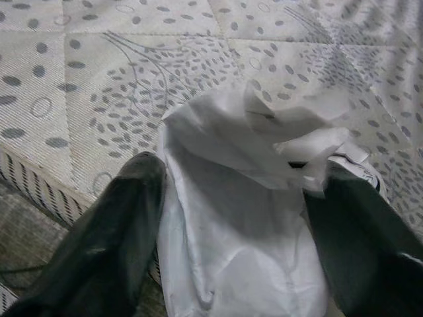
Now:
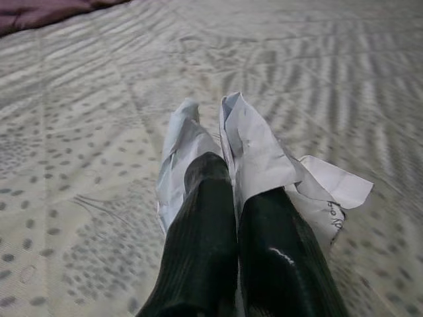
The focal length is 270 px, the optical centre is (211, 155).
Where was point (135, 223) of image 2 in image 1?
[189, 81]
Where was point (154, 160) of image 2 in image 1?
[210, 18]
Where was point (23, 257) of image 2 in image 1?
[34, 85]
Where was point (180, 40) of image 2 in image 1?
out of view
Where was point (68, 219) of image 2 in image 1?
[96, 56]
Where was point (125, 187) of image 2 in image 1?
[174, 38]
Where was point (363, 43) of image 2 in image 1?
out of view
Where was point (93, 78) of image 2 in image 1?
out of view
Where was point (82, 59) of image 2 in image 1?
out of view
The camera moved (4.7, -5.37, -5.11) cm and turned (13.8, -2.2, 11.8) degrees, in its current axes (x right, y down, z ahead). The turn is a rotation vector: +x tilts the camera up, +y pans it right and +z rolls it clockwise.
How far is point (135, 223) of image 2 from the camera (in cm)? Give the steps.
In image 1: (189, 81)
Lens distortion: small
Without the rotation = (189, 81) rotated by (-13.8, 2.2, -11.8) degrees = (192, 152)
Parallax in y = 152 - 223 = -71 px
Pixels from centre = 152 - 155 = -3 px
Depth = (focal length * move down - pixels from centre * move ahead) / parallax = (270 * (-5.37) - (-3) * (-5.11)) / (-71) = (-1449.9 - 15.33) / (-71) = -1465.23 / (-71) = 20.6 cm
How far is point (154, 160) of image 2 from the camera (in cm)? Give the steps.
In image 1: (210, 18)
Lens distortion: small
Without the rotation = (210, 18) rotated by (-13.8, 2.2, -11.8) degrees = (201, 94)
Parallax in y = 94 - 160 = -66 px
Pixels from centre = 94 - 155 = -61 px
Depth = (focal length * move down - pixels from centre * move ahead) / parallax = (270 * (-5.37) - (-61) * (-5.11)) / (-66) = (-1449.9 - 311.71) / (-66) = -1761.61 / (-66) = 26.7 cm
